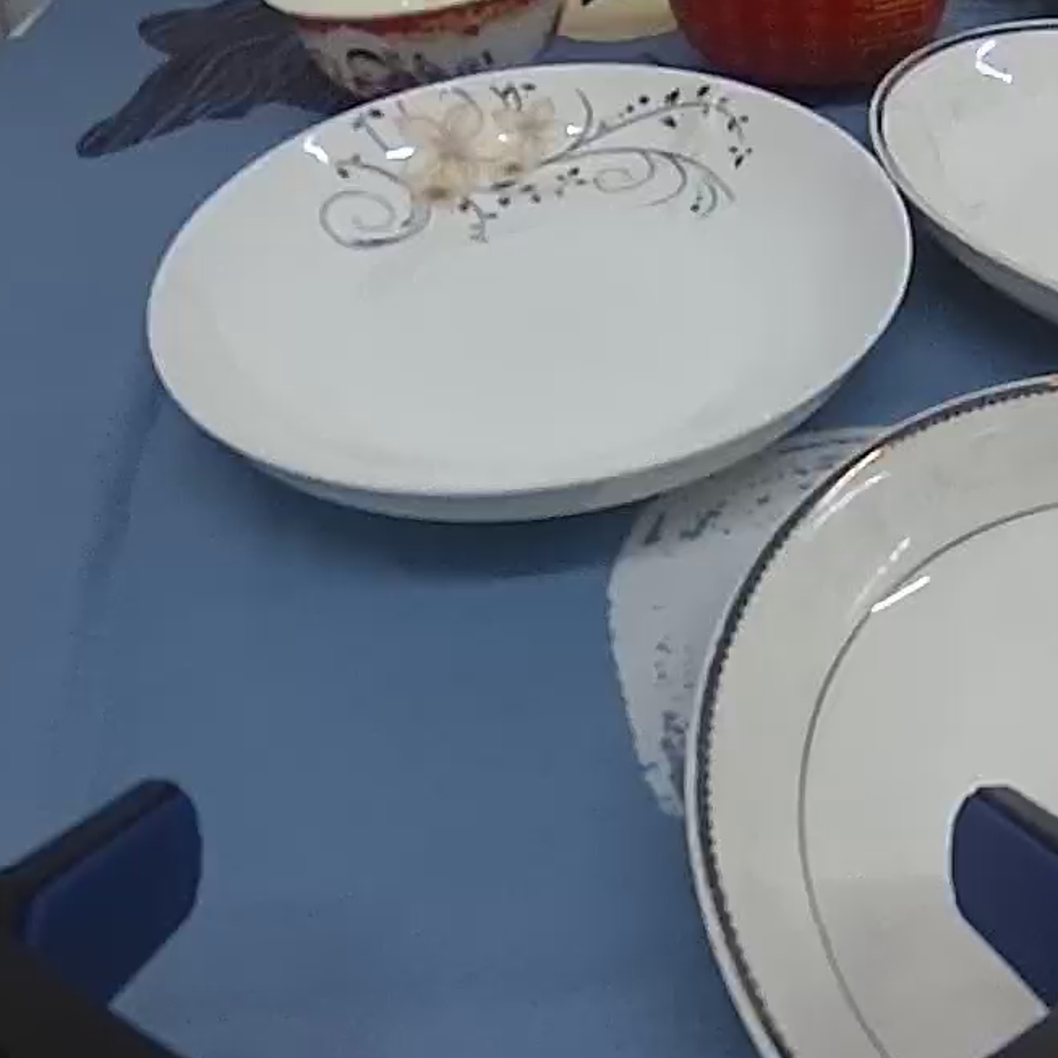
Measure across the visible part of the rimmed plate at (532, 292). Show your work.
Real span ≈ 17.3 cm
Opposite edges: (152, 346), (909, 242)
Span in pixels = √((909 - 152)² + (346 - 242)²) = 764 px
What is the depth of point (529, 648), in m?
0.229
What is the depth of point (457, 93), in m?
0.338
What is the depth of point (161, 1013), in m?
0.177
